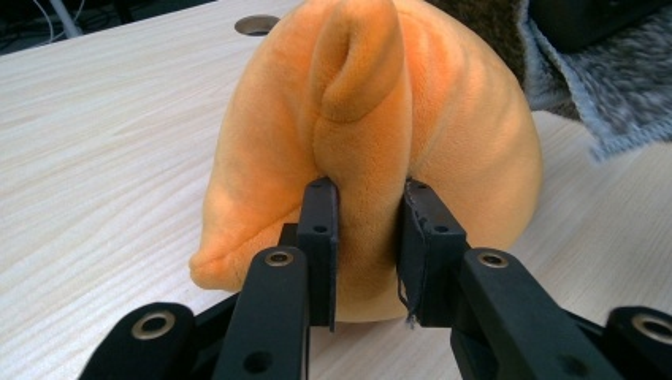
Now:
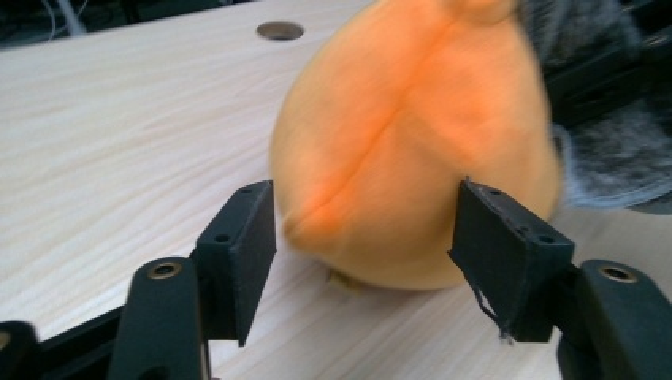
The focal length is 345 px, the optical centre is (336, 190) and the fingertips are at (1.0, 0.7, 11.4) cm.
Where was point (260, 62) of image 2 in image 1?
[236, 59]
